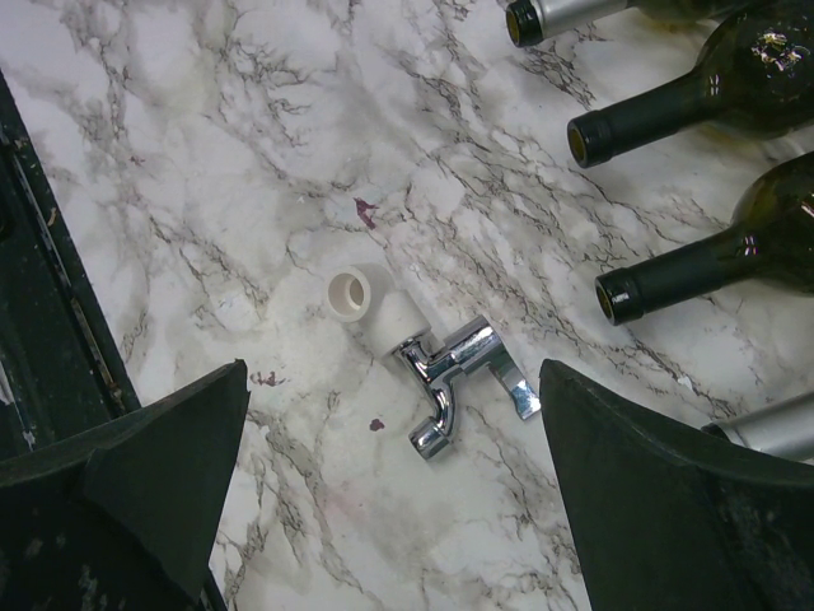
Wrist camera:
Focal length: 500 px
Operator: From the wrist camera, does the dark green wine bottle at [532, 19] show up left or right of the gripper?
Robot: Right
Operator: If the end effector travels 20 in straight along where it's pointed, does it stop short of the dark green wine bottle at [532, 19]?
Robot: No
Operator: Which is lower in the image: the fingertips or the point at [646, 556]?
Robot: The point at [646, 556]
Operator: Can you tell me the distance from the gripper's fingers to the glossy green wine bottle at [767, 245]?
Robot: 21.5 cm
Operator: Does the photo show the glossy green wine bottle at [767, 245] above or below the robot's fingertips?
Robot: Above
